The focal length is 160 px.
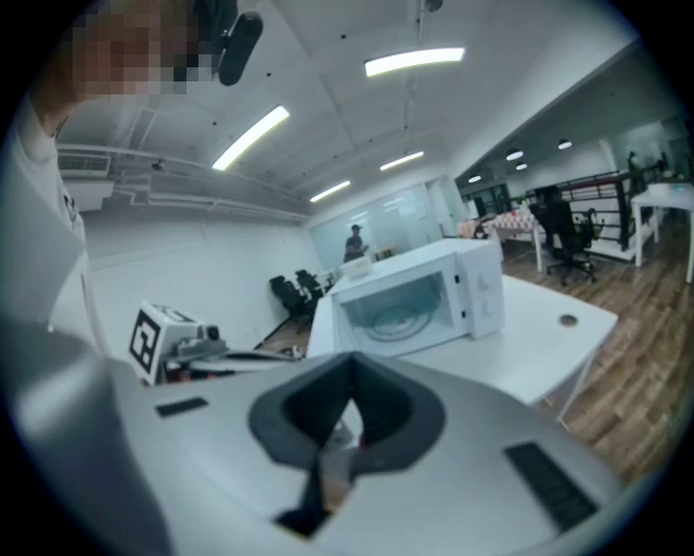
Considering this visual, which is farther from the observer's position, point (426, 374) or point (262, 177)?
point (262, 177)

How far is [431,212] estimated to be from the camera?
15.680ft

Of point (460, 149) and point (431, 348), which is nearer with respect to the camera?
point (431, 348)

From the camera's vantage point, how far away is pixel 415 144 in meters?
4.332

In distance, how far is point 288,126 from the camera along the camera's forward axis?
241.8cm

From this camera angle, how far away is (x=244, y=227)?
3313mm

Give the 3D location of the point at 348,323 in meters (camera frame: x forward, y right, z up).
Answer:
(0.468, -0.008, -0.150)

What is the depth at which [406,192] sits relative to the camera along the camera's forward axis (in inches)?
189.50

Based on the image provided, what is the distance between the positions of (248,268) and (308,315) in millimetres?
1634

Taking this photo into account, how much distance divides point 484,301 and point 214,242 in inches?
145.62

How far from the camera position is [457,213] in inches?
185.12

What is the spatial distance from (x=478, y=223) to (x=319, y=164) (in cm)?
437.8

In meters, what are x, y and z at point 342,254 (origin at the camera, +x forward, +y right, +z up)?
(5.502, -0.309, 0.600)

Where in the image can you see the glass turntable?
[400,316]

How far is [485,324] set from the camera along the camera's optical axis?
341mm

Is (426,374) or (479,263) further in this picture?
(479,263)

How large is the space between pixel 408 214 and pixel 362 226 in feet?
5.001

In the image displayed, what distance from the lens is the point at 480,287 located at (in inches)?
12.84
